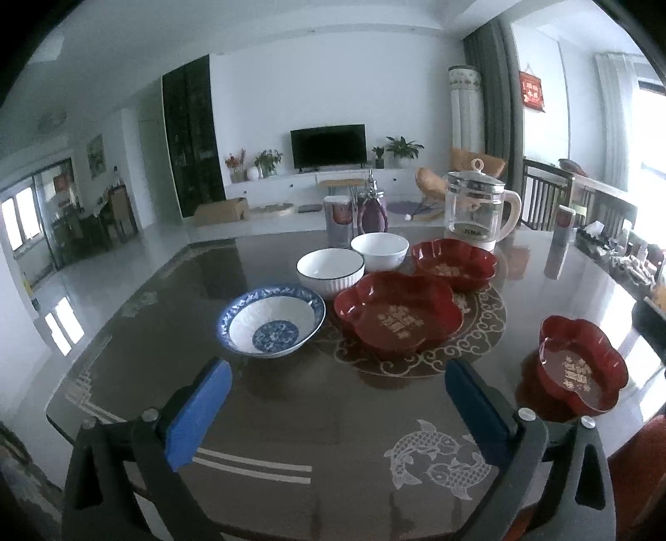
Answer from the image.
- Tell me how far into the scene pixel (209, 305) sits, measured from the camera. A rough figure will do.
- 45 cm.
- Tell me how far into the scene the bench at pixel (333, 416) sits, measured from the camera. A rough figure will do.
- 25 cm.
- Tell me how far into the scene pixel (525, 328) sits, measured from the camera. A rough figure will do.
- 33 cm.
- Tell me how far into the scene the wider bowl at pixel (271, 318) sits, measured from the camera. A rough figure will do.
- 39 cm.
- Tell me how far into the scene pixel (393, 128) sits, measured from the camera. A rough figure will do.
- 256 cm.
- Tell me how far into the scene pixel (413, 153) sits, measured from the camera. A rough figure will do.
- 267 cm.
